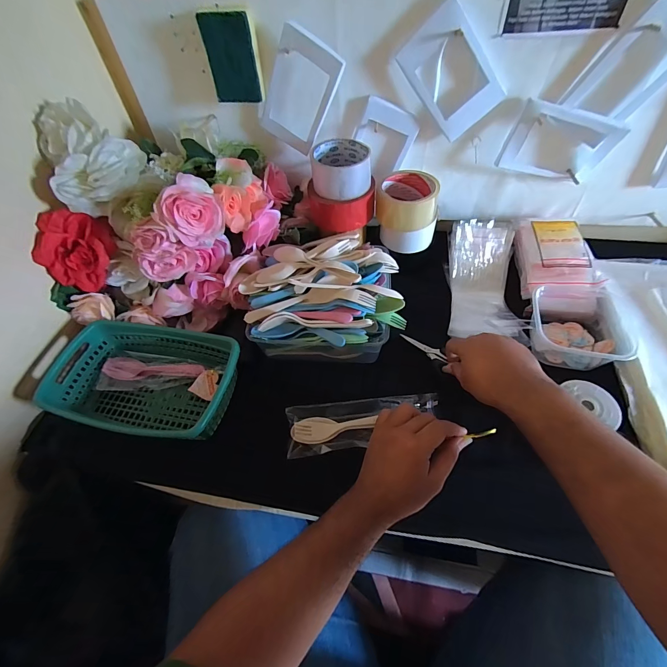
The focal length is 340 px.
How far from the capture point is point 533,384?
0.328m

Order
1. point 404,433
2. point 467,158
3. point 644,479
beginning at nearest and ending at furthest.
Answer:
point 644,479 → point 404,433 → point 467,158

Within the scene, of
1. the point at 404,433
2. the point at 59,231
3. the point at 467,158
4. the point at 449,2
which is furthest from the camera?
the point at 467,158

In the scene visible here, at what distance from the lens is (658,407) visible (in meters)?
0.393

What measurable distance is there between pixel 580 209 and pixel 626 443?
1.512 feet

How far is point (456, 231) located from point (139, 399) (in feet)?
1.832

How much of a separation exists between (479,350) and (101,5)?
0.688 meters

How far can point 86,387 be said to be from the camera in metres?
0.488

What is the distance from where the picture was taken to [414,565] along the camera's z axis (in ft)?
2.567

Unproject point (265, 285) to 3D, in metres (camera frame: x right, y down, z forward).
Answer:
(-0.098, -0.069, 0.482)

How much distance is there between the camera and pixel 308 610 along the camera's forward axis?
0.308 meters

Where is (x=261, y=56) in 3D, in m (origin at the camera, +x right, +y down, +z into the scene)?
(-0.103, -0.396, 0.479)

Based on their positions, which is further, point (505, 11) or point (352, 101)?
point (352, 101)

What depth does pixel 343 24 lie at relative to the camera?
43.9 centimetres

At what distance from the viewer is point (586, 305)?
1.662 ft

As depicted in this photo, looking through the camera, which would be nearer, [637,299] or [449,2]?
[449,2]

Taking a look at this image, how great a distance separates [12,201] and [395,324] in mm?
560

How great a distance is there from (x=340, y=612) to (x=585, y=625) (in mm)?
281

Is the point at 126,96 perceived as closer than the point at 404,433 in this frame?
No

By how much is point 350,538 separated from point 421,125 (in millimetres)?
566

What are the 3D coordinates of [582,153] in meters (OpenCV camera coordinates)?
(0.374, -0.271, 0.504)

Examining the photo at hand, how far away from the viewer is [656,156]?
19.49 inches

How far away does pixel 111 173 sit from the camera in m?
0.431
